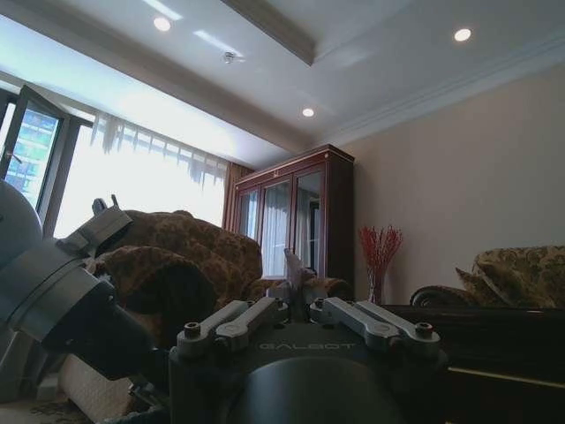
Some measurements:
depth of the surface at <302, 53>: 8.8 feet.
depth of the surface at <100, 29>: 8.4 feet.
depth of the surface at <143, 80>: 9.1 feet.
depth of the surface at <102, 301>: 0.9 feet.
depth of the surface at <391, 250>: 9.2 feet.
depth of the surface at <551, 84>: 7.5 feet.
